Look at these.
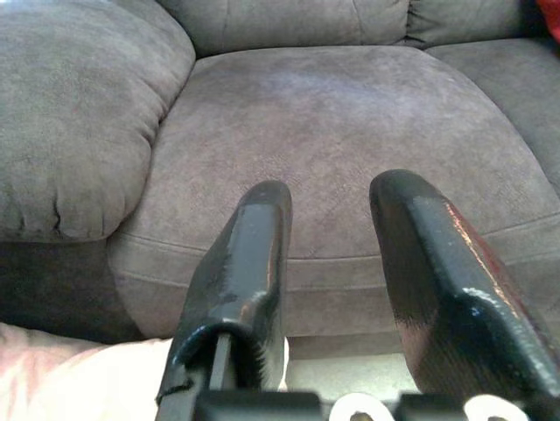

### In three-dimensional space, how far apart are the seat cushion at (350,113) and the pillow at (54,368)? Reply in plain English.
Straight line: 44.5 centimetres.

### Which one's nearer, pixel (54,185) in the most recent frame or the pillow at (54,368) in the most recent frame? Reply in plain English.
The closer one is pixel (54,185) in the most recent frame.

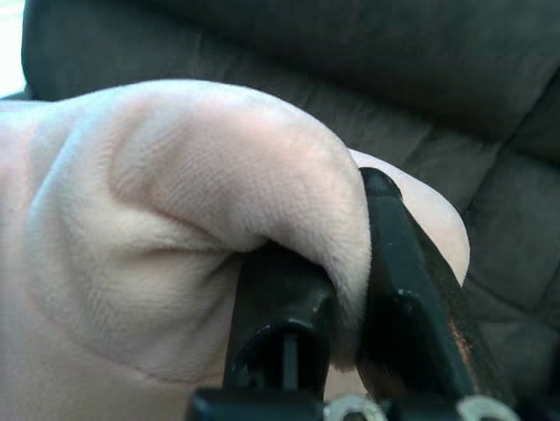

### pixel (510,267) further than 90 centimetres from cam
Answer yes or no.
No

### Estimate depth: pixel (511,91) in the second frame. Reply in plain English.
39.2 centimetres from the camera.

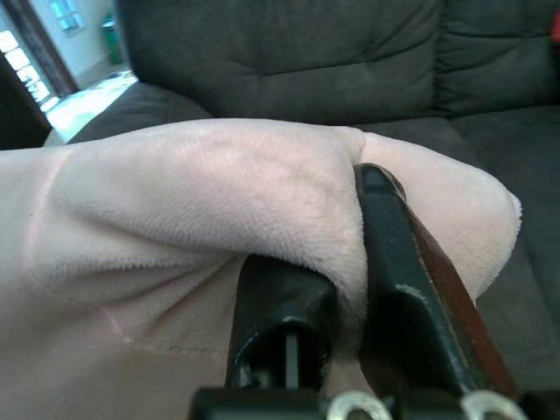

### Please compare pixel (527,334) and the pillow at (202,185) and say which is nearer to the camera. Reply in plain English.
I'd say the pillow at (202,185).

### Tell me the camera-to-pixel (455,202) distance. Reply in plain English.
It's about 8.8 centimetres away.

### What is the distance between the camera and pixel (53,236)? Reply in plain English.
Estimated at 8.4 centimetres.

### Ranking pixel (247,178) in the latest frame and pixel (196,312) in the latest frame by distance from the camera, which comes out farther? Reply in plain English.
The more distant is pixel (196,312) in the latest frame.

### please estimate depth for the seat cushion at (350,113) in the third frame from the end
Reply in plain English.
44.7 centimetres from the camera.

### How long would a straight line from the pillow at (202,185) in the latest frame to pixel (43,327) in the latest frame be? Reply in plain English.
That's roughly 6.9 centimetres.

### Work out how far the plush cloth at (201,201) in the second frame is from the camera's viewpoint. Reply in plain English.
The depth is 6.0 centimetres.

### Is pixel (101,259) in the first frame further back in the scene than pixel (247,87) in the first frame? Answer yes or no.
No

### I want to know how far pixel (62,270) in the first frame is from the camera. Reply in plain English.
37.3 centimetres or so.

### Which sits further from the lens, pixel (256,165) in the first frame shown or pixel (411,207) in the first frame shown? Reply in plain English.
Pixel (256,165) in the first frame shown is farther.

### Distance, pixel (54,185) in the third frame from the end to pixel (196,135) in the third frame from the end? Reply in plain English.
18.2 centimetres

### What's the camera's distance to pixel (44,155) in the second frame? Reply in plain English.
Around 7.6 centimetres.

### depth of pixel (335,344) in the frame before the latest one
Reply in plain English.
Roughly 6.1 centimetres from the viewpoint.

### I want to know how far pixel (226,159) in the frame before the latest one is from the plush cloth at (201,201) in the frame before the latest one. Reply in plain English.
Best guess: 0.9 centimetres.

